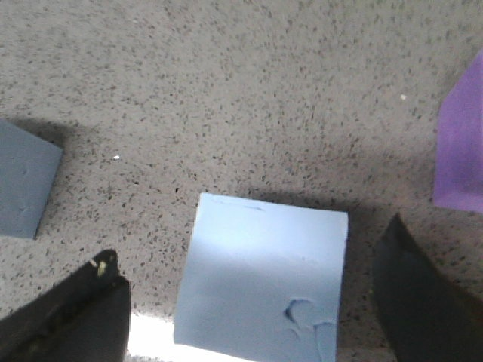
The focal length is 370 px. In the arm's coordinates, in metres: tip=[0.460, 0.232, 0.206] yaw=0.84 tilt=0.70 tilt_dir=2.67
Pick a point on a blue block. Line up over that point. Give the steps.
Blue block: at (259, 296)
Spot straight below the gripper: (263, 277)
Offset right in the picture ≈ -0.002 m
Offset up in the picture ≈ -0.007 m
Picture right, in the arm's axes = (cos(yaw), sin(yaw)) = (cos(0.84), sin(0.84)) = (0.667, 0.745)
Picture up, in the arm's axes = (-sin(yaw), cos(yaw)) = (-0.745, 0.667)
Move = offset right * picture right + offset up * picture up = -0.002 * (0.667, 0.745) + (-0.007) * (-0.745, 0.667) = (0.004, -0.006) m
Target = tip + move = (0.460, 0.232) + (0.004, -0.006) = (0.464, 0.226) m
Distance to move = sqrt(0.004^2 + (-0.006)^2) = 0.007 m
Lined up already (within 0.02 m)? 0.007 < 0.02, so yes
